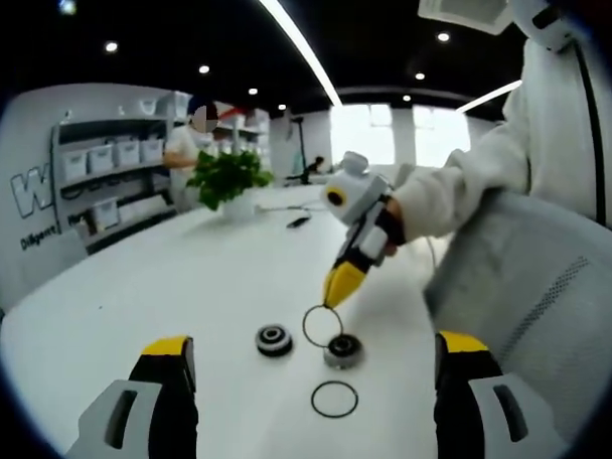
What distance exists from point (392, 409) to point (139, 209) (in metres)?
2.71

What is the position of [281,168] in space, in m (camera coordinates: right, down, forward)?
(-0.625, -1.541, 5.238)

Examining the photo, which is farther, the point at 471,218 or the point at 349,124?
the point at 349,124

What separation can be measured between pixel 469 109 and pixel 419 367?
6441 millimetres

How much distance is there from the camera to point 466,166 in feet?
0.74

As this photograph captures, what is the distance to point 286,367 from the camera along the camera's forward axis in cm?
19.4

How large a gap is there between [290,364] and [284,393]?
38 mm

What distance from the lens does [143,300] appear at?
31.3 centimetres

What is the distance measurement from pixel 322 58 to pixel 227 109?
6.810 feet

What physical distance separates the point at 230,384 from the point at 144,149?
2391 mm

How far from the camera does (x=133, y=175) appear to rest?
6.485ft

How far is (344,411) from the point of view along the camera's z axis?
13.7cm

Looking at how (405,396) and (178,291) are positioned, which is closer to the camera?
(405,396)

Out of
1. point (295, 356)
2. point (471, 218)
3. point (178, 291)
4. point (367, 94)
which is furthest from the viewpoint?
point (367, 94)

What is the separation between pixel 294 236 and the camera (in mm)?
612

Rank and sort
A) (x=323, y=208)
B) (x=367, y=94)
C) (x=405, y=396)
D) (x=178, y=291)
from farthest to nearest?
(x=367, y=94), (x=323, y=208), (x=178, y=291), (x=405, y=396)

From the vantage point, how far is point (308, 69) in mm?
3357

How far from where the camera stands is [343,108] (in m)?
4.82

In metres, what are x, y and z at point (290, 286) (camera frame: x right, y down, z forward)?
(-0.027, 0.097, 0.358)

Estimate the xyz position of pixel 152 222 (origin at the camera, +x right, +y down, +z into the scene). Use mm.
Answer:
(-1922, -105, 2180)

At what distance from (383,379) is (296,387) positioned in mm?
87

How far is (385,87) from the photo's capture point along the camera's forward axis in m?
3.65

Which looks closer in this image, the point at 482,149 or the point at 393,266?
the point at 482,149
